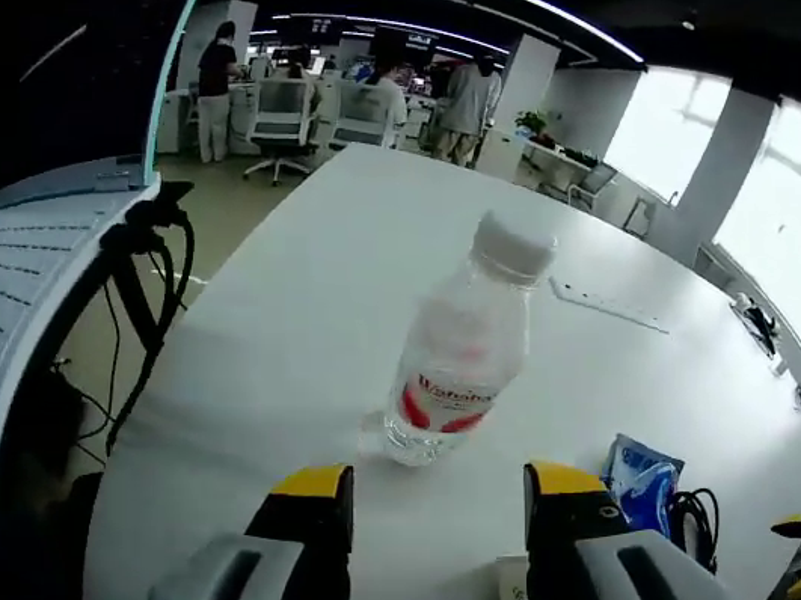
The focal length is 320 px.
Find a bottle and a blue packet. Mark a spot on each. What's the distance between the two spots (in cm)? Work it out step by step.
Bottle: pixel (460, 353), depth ≈ 13.2 cm
Blue packet: pixel (641, 474), depth ≈ 20.5 cm
Offset in the image plane ≈ 19.5 cm
Depth offset = 20.5 - 13.2 = 7.3 cm
Straight-line distance = sqrt(offset in the image plane^2 + depth offset^2) = sqrt(19.5^2 + 7.3^2) = 20.8 cm
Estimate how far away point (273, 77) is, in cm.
156.1
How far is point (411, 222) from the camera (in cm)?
48.9
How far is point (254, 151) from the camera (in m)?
2.373
